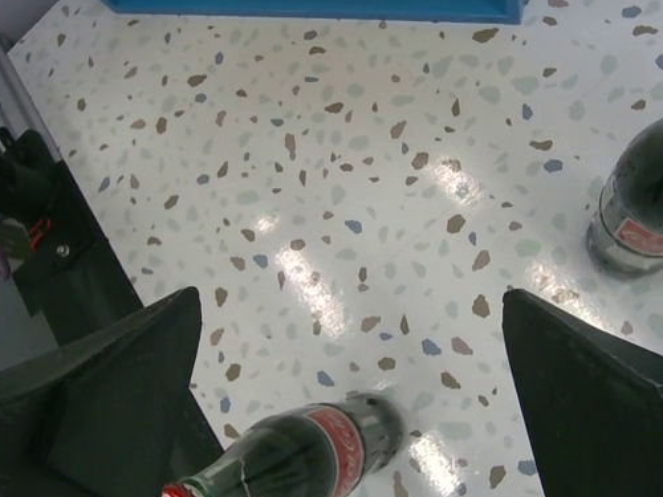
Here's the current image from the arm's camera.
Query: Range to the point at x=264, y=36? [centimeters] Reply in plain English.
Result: The distance between the lens and the point at x=264, y=36 is 58.7 cm.
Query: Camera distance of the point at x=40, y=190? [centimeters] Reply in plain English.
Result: The estimated depth of the point at x=40, y=190 from the camera is 61.7 cm.
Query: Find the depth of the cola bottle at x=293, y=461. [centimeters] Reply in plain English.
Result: The distance between the lens and the cola bottle at x=293, y=461 is 27.2 cm.
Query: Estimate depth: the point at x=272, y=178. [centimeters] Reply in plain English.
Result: From the lens, the point at x=272, y=178 is about 54.8 cm away.
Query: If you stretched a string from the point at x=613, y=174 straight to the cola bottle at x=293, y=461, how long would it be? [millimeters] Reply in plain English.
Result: As the crow flies, the point at x=613, y=174 to the cola bottle at x=293, y=461 is 230 mm.
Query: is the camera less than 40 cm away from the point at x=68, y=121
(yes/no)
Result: no
